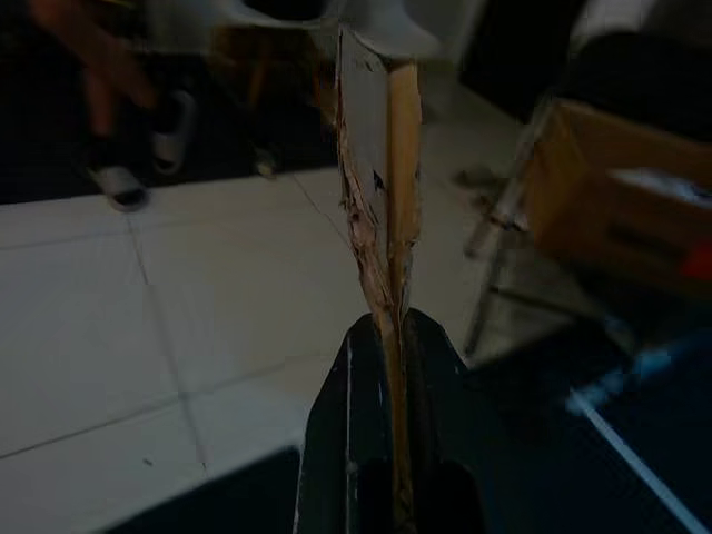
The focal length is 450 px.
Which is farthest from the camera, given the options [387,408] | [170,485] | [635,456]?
[635,456]

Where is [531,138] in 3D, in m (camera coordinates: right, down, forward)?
(0.370, -0.262, 0.958)

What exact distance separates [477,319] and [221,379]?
592mm

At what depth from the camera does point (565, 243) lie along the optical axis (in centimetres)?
80.7

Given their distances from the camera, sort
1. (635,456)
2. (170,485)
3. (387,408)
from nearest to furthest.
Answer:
(387,408)
(170,485)
(635,456)

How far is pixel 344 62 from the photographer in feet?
0.38

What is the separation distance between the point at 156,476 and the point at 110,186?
2.625ft

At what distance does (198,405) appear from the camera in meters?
0.88

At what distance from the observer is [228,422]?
0.86m

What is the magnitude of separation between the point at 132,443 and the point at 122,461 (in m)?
0.03

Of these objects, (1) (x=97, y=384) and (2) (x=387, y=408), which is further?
(1) (x=97, y=384)

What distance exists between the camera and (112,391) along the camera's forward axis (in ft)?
2.86

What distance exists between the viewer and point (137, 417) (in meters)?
0.84

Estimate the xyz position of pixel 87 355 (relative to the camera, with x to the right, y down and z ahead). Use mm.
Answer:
(-538, 186, 911)

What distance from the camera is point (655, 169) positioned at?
37.37 inches

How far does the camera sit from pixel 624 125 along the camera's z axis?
3.013 ft

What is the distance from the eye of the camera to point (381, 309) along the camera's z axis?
0.09m

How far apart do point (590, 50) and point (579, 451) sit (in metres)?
0.85

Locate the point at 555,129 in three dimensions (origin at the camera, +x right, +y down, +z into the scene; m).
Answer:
(0.369, -0.246, 0.838)

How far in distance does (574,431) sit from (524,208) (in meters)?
0.50

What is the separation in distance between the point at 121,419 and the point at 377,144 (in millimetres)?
903

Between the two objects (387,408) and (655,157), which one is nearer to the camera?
(387,408)
